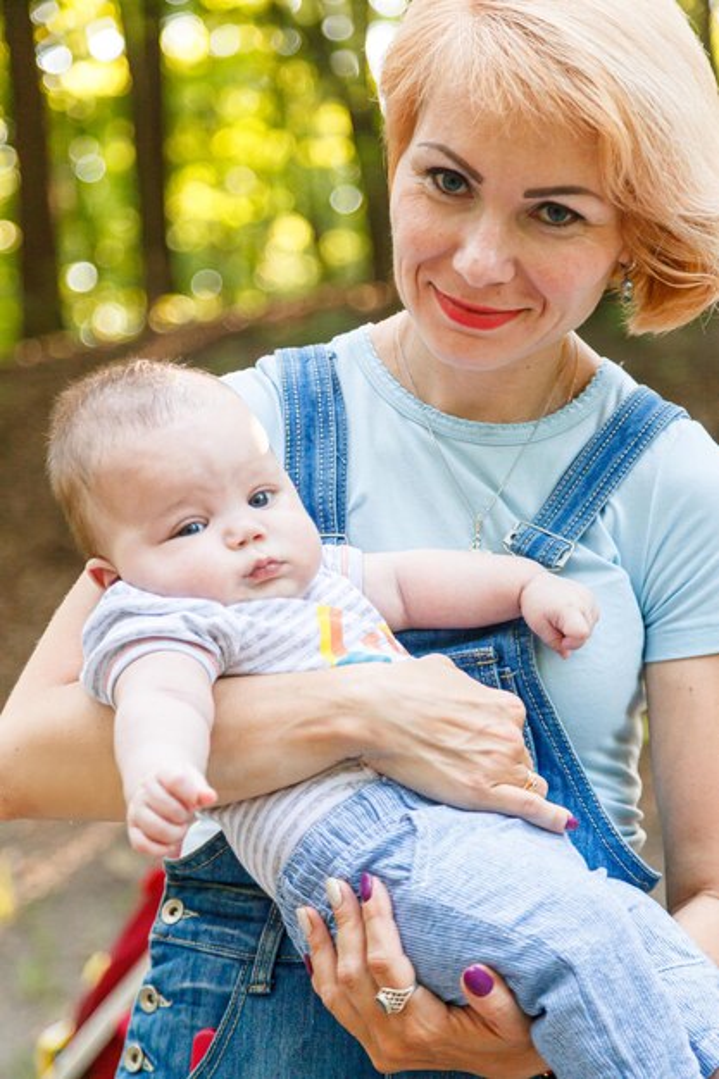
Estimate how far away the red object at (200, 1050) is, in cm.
225.2
